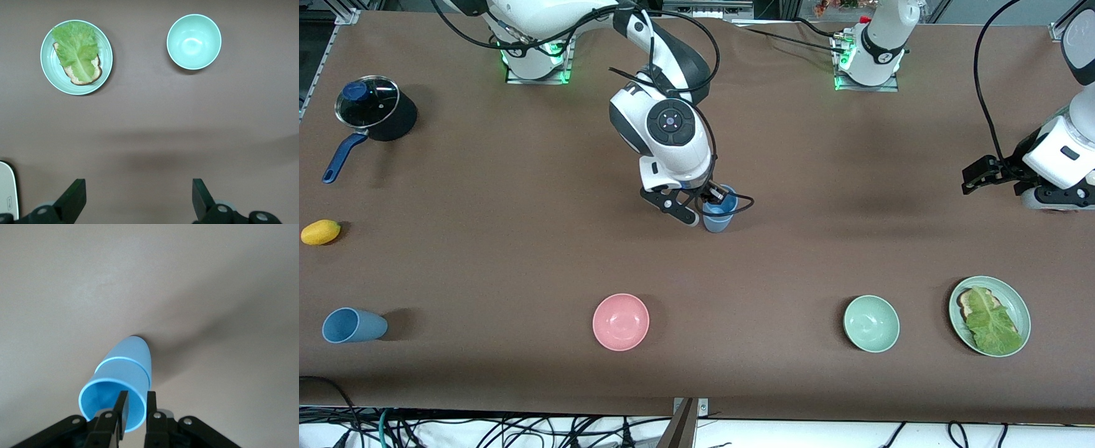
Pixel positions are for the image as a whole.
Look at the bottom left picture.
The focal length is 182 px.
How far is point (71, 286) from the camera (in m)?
0.32
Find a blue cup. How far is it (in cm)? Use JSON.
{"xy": [126, 369], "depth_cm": 18.7}
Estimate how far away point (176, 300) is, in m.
0.32
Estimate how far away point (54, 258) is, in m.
0.31
